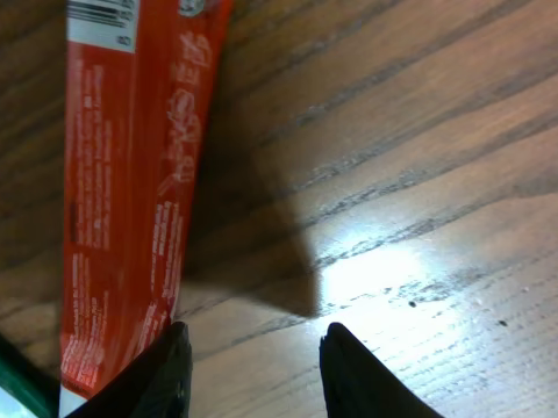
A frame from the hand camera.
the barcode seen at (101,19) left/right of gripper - Left.
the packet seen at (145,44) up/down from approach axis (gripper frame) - Up 6.9 cm.
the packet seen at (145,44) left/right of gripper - Left.
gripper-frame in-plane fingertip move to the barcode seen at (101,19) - Left 2.9 cm, up 7.3 cm.
